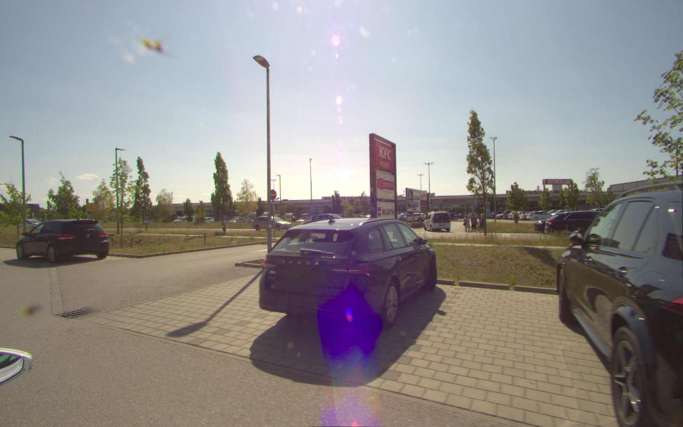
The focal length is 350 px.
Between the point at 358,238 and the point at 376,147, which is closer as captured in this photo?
the point at 358,238

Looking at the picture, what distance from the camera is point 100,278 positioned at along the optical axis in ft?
28.9

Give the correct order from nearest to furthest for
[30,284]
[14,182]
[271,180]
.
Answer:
[30,284]
[271,180]
[14,182]

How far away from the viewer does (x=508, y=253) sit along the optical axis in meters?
13.9

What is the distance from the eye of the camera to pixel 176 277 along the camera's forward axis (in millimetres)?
8737

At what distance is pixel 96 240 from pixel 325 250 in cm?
1231

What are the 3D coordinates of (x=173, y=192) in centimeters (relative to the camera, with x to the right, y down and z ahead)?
(-3104, -481, 6433)

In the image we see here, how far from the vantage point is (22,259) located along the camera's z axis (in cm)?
1312

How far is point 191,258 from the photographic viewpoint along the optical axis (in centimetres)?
1245

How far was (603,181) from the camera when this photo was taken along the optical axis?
1310 inches

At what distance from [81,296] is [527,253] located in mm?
14224

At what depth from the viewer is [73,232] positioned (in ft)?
40.5

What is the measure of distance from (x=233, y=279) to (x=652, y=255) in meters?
7.80

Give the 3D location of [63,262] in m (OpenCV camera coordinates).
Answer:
(-9.70, 1.42, 12.14)

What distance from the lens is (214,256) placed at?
1326 cm

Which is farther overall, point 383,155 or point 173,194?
point 173,194

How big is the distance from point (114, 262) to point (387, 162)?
35.2 feet

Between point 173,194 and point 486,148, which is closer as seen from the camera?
point 486,148

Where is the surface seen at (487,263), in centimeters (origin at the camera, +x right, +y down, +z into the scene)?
(549, 157, 1315)

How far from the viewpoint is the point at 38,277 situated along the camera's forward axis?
360 inches

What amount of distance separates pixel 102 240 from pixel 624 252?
15238mm

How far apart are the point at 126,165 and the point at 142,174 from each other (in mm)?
14507

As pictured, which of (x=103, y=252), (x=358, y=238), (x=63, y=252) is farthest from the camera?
(x=103, y=252)
